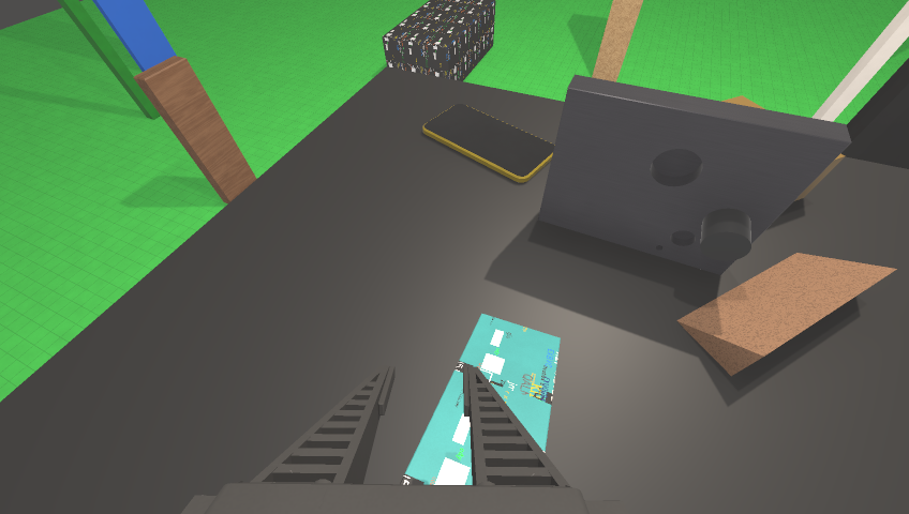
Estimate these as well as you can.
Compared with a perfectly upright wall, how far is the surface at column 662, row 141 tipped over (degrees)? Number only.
0
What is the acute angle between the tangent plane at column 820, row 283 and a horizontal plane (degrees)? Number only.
36
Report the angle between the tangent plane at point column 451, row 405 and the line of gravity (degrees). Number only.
65
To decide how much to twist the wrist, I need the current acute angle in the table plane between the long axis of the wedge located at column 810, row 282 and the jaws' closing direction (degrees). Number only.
27
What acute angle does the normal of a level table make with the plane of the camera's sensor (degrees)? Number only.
53
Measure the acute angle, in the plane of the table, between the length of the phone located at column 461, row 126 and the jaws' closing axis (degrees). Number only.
41
